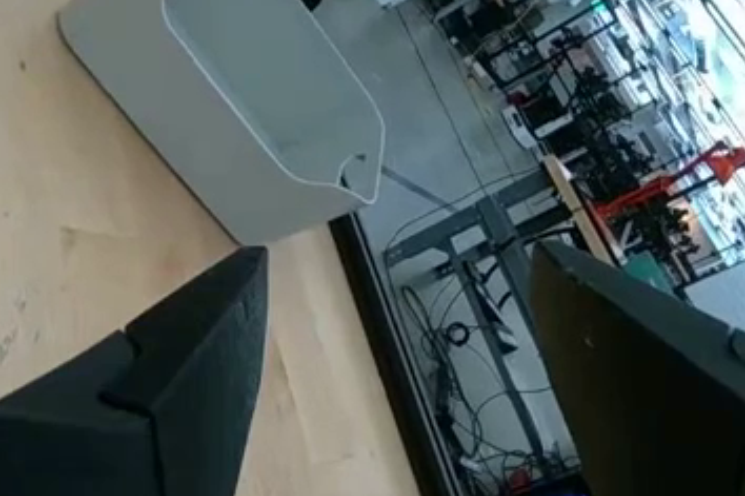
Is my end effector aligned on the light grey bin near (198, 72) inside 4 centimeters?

no

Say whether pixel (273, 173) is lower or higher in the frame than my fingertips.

higher

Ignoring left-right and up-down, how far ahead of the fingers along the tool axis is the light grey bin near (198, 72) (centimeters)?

approximately 24.3 centimeters

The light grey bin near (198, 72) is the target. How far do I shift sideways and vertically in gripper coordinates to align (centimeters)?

left 7.9 centimeters, down 2.7 centimeters

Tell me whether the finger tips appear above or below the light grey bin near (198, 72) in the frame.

below

